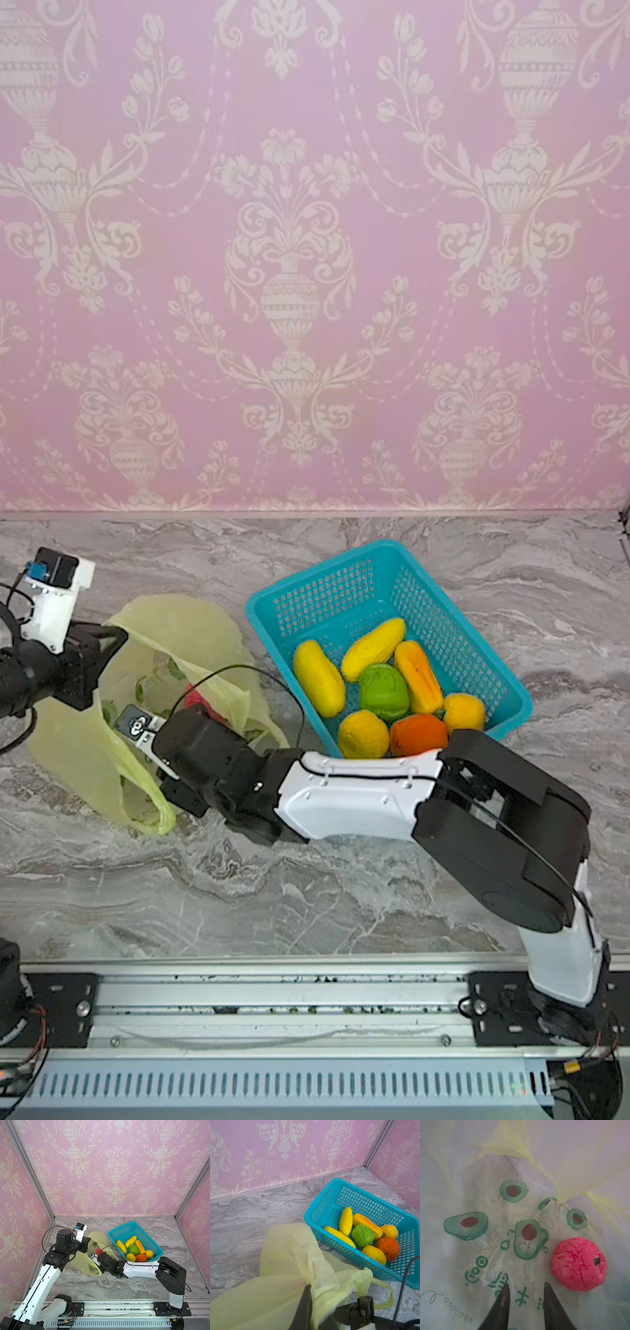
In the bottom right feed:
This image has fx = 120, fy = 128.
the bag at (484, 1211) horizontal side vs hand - Left.
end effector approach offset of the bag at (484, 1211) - 11.8 centimetres.
